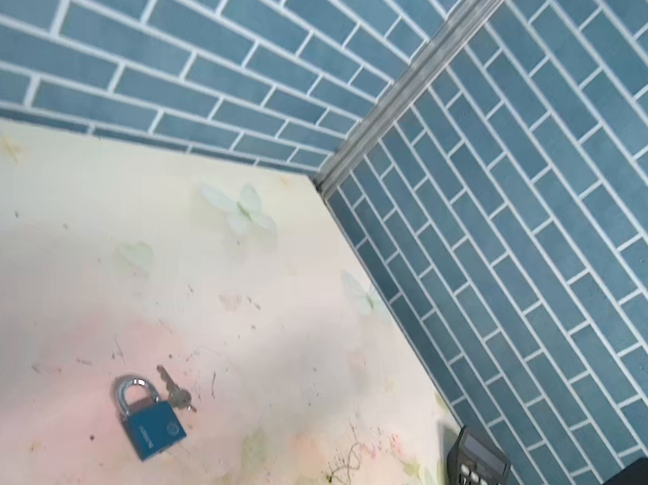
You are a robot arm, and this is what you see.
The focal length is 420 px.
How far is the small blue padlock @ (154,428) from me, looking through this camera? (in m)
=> around 0.33 metres
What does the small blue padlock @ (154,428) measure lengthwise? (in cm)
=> around 7 centimetres
